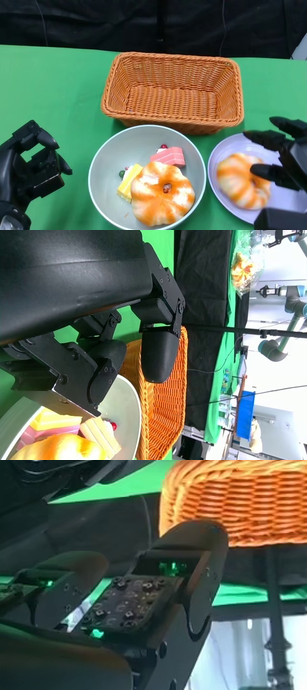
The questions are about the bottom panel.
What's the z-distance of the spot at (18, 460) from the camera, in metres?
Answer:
0.078 metres.
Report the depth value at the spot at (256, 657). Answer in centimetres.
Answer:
157.1 centimetres.
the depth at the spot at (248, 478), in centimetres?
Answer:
36.6 centimetres.
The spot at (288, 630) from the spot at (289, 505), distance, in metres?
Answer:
1.522 metres.
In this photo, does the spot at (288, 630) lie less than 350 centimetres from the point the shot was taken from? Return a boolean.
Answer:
True
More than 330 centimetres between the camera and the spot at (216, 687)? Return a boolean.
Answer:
False
